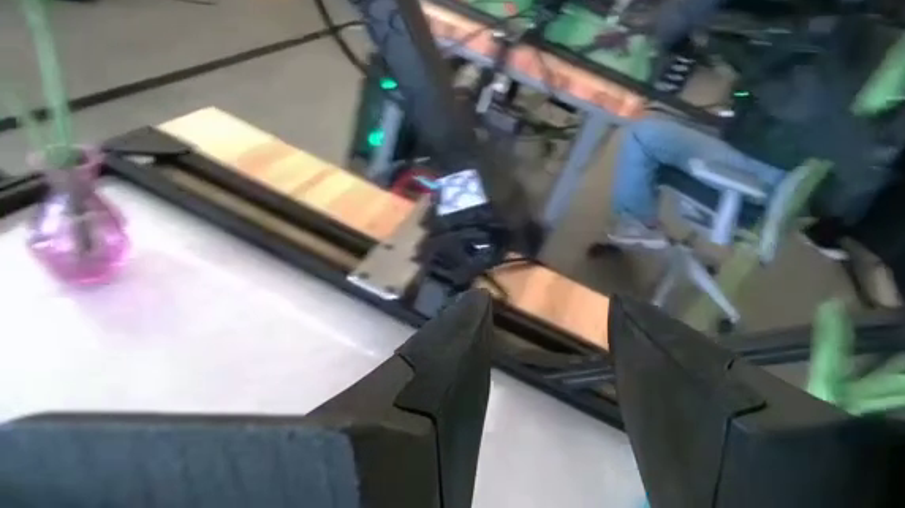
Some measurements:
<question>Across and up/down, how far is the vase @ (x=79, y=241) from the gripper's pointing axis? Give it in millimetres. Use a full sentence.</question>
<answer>The sideways and vertical offset from the gripper's axis to the vase @ (x=79, y=241) is 343 millimetres to the left and 88 millimetres down.</answer>
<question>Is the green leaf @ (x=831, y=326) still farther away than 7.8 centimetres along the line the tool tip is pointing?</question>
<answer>Yes</answer>
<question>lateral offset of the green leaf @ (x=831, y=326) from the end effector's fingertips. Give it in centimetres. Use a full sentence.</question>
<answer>The side offset from the fingertips to the green leaf @ (x=831, y=326) works out to 15 centimetres to the right.</answer>
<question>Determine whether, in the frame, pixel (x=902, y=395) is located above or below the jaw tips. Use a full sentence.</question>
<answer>Pixel (x=902, y=395) appears below the jaw tips in the frame.</answer>
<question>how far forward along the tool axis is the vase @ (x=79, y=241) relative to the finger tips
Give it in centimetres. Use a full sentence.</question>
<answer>The axial distance from the jaws to the vase @ (x=79, y=241) is 27 centimetres.</answer>
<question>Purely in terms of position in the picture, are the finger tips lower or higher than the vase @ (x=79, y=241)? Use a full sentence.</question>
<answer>In the picture, the finger tips appear lower than the vase @ (x=79, y=241).</answer>
